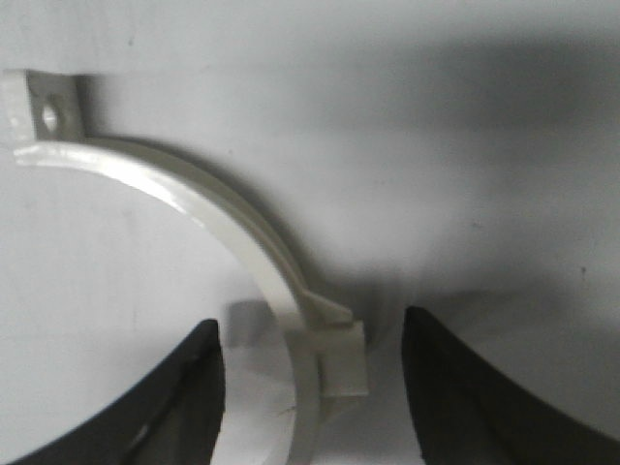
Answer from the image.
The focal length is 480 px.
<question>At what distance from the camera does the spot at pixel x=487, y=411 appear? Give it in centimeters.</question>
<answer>7.2 centimeters.</answer>
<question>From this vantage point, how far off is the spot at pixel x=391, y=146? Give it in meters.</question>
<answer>0.122 meters.</answer>
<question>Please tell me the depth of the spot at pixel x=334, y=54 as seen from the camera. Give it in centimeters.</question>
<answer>11.9 centimeters.</answer>
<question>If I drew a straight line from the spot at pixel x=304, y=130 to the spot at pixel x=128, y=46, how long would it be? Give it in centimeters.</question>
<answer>4.8 centimeters.</answer>
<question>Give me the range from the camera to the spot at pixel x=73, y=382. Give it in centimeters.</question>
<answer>13.8 centimeters.</answer>
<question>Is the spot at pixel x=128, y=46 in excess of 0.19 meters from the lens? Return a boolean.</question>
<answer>False</answer>
